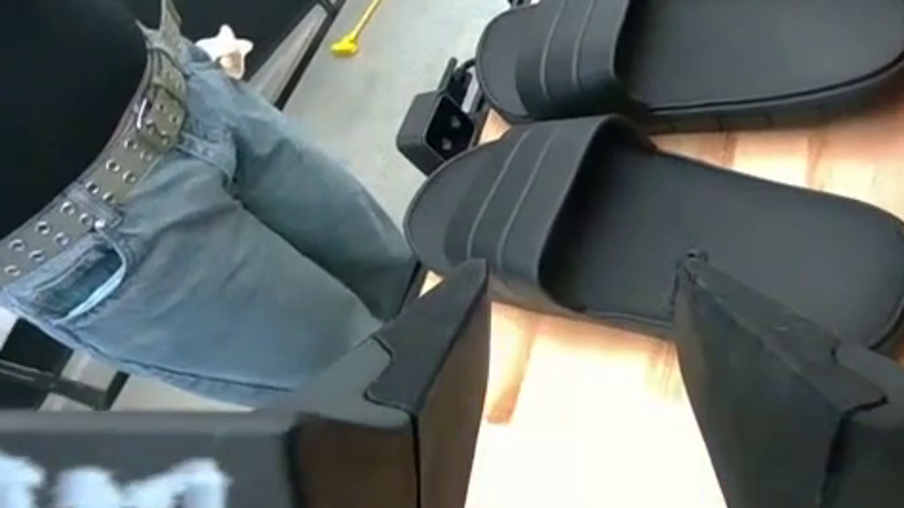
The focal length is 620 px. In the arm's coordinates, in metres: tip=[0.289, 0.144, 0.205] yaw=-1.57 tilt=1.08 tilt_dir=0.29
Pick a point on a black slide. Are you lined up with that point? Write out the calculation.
Black slide: pixel (566, 204)
Where the gripper would land if lowered straight down: (774, 485)
Error right in the picture ≈ -0.063 m
Error up in the picture ≈ 0.127 m
Picture right, in the arm's axes = (cos(yaw), sin(yaw)) = (cos(-1.57), sin(-1.57)) = (0.001, -1.000)
Picture up, in the arm's axes = (-sin(yaw), cos(yaw)) = (1.000, 0.001)
Move = error right × picture right + error up × picture up = -0.063 × (0.001, -1.000) + 0.127 × (1.000, 0.001) = (0.127, 0.063) m
New position = tip + move = (0.289, 0.144) + (0.127, 0.063) = (0.416, 0.207) m
Length of the move = √(0.127² + 0.063²) = 0.142 m
Lined up (within 0.02 m)? 0.142 ≥ 0.02, so no
